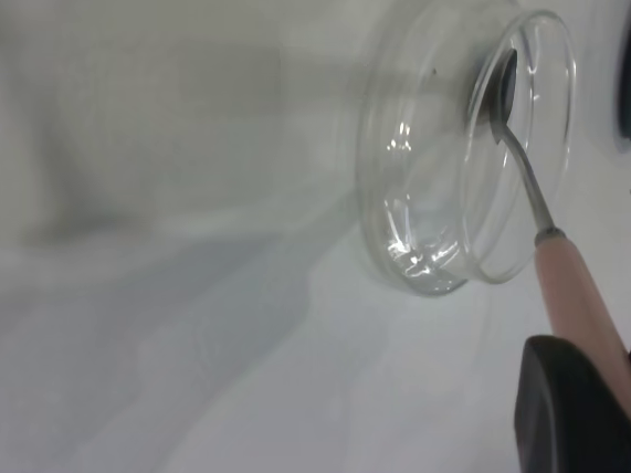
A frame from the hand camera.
Tell me if the spot at pixel (327, 401) is nearer to the camera than 9 centimeters.
A. No B. Yes
A. No
Tell me if the spot at pixel (154, 248) is nearer to the camera than 7 centimeters.
A. Yes B. No
B. No
Tell me if the spot at pixel (64, 242) is nearer to the camera than 20 centimeters.
A. No B. Yes
B. Yes
